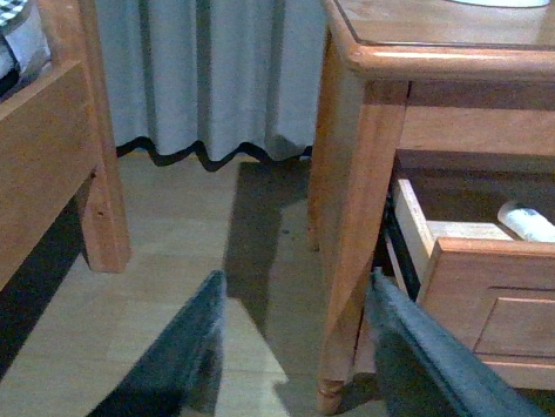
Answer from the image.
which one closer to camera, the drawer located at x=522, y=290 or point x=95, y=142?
the drawer located at x=522, y=290
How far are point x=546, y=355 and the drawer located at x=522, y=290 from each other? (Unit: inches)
2.8 in
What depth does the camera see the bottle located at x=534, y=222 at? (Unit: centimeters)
41.4 cm
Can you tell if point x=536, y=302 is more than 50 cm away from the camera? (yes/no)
no
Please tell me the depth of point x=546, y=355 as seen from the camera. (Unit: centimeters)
36.2 cm
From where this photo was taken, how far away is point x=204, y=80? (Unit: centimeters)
103.9 cm
